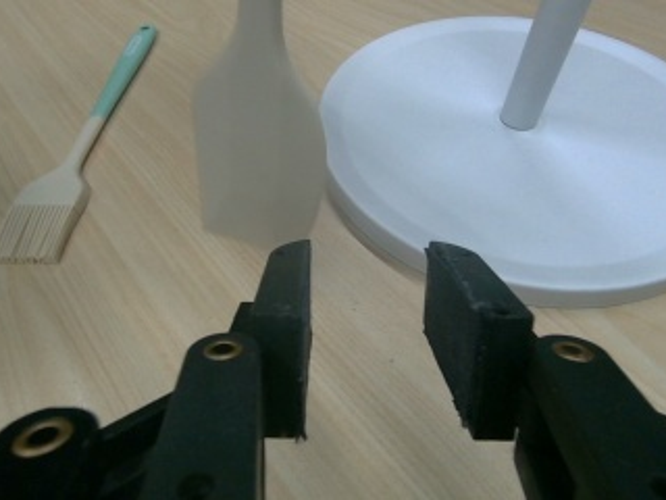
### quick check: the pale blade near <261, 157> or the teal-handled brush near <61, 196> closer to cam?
the pale blade

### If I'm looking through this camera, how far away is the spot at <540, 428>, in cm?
about 6.9 centimetres

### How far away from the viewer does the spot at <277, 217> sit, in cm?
about 19.7 centimetres

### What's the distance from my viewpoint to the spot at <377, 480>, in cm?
about 14.5 centimetres

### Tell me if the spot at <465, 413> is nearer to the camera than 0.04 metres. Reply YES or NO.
NO

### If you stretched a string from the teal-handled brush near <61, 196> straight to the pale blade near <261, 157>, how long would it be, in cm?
about 10.7 centimetres

